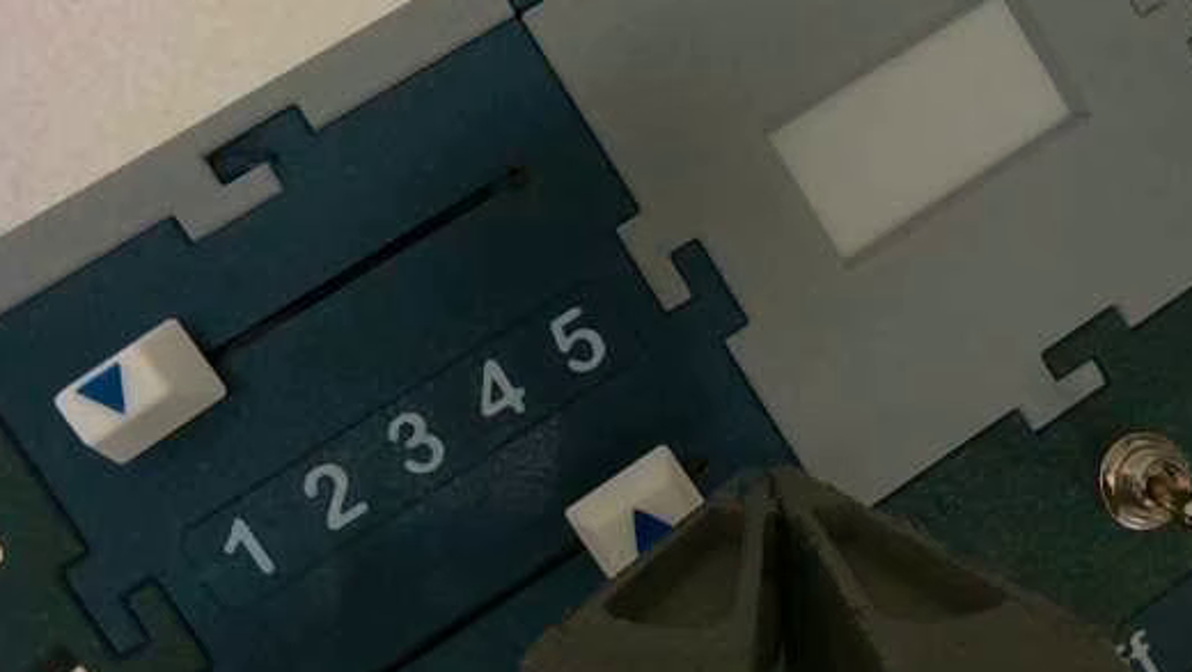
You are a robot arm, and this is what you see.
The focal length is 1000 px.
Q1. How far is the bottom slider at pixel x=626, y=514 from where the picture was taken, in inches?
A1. I'd estimate 5.8 inches.

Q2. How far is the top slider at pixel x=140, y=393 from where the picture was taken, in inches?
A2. I'd estimate 5.3 inches.

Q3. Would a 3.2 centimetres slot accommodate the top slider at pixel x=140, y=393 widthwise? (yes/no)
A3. Yes

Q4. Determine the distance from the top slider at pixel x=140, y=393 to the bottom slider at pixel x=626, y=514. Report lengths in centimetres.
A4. 6.9 centimetres or so.

